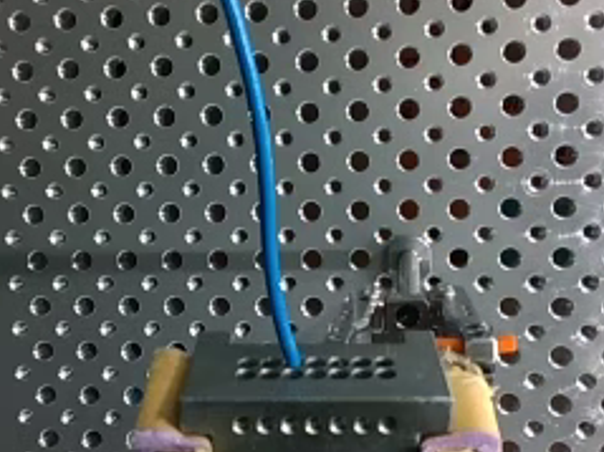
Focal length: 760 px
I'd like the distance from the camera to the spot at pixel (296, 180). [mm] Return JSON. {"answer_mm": 307}
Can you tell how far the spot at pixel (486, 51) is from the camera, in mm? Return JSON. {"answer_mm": 293}
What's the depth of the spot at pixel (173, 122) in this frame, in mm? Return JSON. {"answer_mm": 319}
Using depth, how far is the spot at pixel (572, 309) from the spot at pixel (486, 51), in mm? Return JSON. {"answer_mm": 105}
